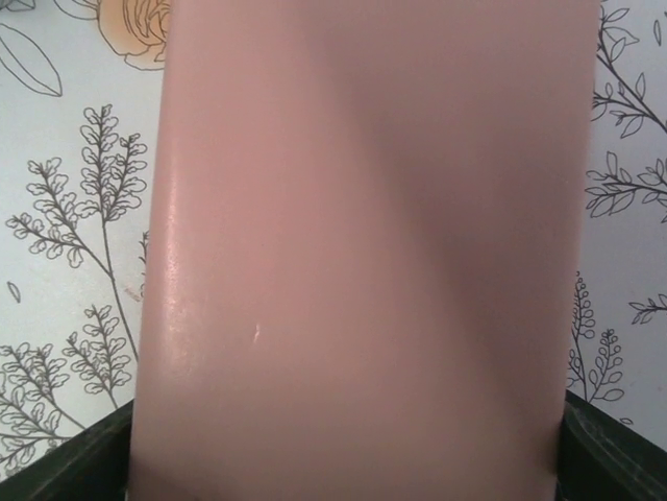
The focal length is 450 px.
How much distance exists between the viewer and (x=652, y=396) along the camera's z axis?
4.02 inches

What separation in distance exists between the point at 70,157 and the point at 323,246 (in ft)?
0.207

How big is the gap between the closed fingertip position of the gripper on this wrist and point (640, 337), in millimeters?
71

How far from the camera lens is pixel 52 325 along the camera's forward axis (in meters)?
0.097

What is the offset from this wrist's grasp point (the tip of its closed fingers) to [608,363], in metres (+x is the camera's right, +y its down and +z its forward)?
(0.061, -0.009, 0.007)

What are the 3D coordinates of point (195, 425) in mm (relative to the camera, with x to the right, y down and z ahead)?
(-24, 30, 76)

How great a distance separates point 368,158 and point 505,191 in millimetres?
25

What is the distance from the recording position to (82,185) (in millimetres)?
98

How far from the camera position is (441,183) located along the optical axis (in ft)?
0.254

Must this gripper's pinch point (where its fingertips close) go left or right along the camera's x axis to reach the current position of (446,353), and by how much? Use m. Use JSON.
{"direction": "right", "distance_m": 0.017}

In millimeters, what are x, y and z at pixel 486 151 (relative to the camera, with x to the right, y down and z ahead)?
(27, -17, 78)

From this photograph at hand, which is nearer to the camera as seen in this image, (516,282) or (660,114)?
(516,282)

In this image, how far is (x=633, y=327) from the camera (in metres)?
0.102

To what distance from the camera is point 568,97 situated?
0.260 feet

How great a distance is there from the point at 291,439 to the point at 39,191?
0.076 metres

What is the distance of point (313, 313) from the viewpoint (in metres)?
0.076

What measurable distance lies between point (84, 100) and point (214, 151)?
1.72 inches

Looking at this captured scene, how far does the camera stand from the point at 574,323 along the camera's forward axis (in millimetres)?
102

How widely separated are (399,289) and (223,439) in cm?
4.0

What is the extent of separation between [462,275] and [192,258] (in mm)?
46

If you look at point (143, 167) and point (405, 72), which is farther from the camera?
point (143, 167)

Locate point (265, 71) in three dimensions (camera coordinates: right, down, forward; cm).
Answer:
(-1.2, -3.1, 7.8)

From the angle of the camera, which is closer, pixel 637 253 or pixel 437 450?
pixel 437 450

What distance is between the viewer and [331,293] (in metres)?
0.076
